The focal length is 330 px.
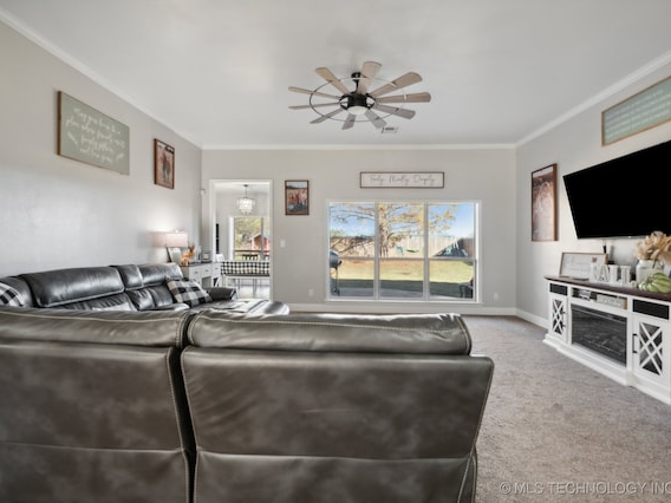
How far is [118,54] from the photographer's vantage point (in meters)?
2.99

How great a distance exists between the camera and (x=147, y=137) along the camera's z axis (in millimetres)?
4254

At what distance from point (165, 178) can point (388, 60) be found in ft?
11.1

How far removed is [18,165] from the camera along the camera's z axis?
2633 mm

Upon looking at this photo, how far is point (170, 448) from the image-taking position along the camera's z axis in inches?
46.1

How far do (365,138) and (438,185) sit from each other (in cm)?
148

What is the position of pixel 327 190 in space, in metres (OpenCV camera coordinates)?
(-0.13, -1.05, 5.73)

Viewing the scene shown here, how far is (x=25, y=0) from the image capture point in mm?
2330

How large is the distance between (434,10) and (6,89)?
326cm

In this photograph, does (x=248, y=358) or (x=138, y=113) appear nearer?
(x=248, y=358)

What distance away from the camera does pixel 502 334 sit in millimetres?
4402

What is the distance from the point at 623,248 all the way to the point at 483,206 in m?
2.34

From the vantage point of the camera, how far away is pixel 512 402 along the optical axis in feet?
8.38

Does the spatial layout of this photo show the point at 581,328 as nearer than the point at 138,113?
Yes

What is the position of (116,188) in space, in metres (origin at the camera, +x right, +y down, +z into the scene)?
(-2.45, -0.71, 3.72)

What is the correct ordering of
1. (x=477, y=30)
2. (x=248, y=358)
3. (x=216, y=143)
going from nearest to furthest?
(x=248, y=358) → (x=477, y=30) → (x=216, y=143)

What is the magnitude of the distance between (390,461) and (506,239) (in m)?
5.26

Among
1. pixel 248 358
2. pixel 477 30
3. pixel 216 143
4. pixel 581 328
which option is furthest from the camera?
pixel 216 143

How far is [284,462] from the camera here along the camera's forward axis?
1.13 metres

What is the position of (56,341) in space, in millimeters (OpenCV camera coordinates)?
(-947, 306, 1129)

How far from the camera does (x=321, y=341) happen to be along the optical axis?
109 centimetres

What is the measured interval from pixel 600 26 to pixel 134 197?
4817 millimetres
